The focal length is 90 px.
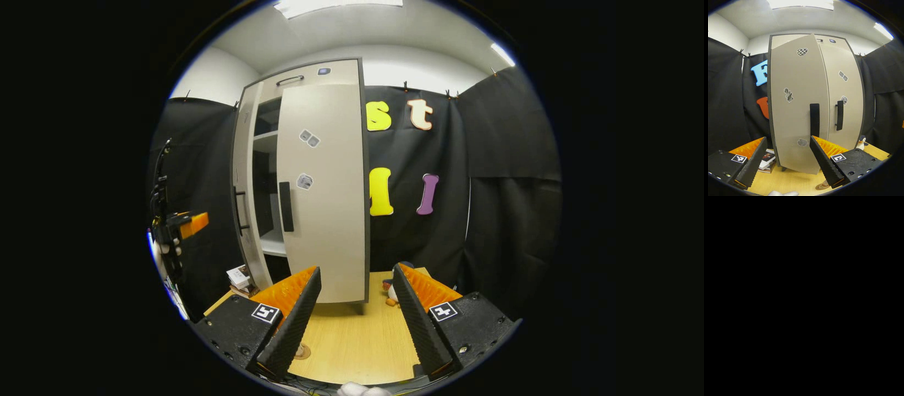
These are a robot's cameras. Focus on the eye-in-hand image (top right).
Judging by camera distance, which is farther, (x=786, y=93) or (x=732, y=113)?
(x=732, y=113)

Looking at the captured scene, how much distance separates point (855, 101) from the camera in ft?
1.18

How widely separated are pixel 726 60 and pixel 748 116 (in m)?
0.81

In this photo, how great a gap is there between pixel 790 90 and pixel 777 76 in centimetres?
10.3

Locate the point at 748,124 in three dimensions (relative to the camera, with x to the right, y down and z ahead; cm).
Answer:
(-71.0, 37.9, 89.7)

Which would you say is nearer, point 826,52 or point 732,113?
point 826,52

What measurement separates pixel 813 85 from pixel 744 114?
3.313 ft

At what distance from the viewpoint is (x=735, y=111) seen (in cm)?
69.9

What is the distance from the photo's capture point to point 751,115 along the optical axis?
910 mm

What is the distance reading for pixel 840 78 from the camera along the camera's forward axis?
0.31 meters

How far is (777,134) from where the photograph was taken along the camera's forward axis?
1.206ft

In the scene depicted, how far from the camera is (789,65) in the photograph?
1.087 feet

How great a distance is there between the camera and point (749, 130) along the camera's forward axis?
900mm

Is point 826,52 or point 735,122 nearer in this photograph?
point 826,52

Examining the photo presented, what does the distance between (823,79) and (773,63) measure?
0.828ft

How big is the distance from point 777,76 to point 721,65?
2.352 ft

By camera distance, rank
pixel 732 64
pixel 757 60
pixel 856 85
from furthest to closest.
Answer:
1. pixel 757 60
2. pixel 732 64
3. pixel 856 85

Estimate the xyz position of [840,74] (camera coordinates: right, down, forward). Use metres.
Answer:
(0.137, -0.101, 0.315)

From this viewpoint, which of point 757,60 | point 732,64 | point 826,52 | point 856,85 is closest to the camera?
point 826,52

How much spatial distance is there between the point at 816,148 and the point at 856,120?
1.146ft

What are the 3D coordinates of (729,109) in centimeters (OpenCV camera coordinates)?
(-74.7, 12.8, 62.8)

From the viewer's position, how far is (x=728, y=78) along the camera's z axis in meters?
0.61

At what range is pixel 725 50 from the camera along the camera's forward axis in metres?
0.47
